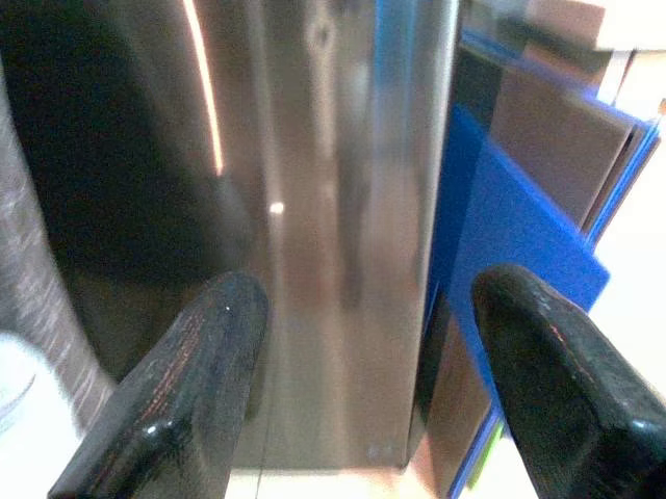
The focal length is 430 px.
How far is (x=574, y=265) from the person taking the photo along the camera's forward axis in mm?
364

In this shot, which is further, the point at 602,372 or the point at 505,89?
the point at 505,89

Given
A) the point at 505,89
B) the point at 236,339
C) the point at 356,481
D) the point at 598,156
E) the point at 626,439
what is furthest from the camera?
the point at 356,481

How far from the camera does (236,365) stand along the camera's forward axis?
0.077m

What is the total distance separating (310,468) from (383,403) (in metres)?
0.262

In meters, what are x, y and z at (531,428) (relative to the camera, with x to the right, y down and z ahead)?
(0.035, 0.032, 0.076)

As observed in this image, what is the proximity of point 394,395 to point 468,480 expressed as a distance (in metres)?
0.288

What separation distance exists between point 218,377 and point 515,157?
0.509m

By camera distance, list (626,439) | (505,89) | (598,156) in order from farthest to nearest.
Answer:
1. (505,89)
2. (598,156)
3. (626,439)

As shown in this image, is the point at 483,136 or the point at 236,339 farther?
the point at 483,136

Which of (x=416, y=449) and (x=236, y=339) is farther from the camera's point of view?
(x=416, y=449)

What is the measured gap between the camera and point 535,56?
0.496 m

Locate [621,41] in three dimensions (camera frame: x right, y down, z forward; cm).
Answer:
(24.7, -18.1, 36.5)

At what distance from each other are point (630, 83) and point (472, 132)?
19.2cm

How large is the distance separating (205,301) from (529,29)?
583 mm

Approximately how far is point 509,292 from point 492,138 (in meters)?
0.514

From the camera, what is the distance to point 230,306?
0.080 metres

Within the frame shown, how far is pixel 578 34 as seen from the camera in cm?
41.8

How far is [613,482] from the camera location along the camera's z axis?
5.7cm

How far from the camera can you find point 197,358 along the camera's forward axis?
6.5cm

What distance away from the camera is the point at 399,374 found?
0.623m

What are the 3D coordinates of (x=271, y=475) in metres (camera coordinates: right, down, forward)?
(-0.130, 0.448, 0.834)

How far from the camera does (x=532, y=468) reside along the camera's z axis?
76 mm
